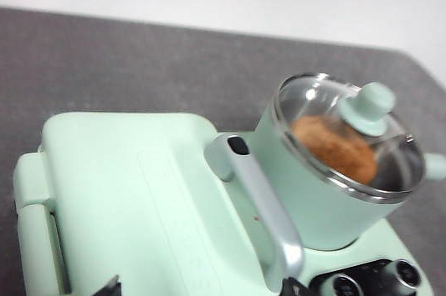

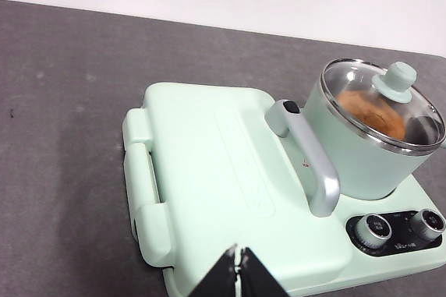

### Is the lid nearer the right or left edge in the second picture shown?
right

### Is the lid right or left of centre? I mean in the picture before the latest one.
right

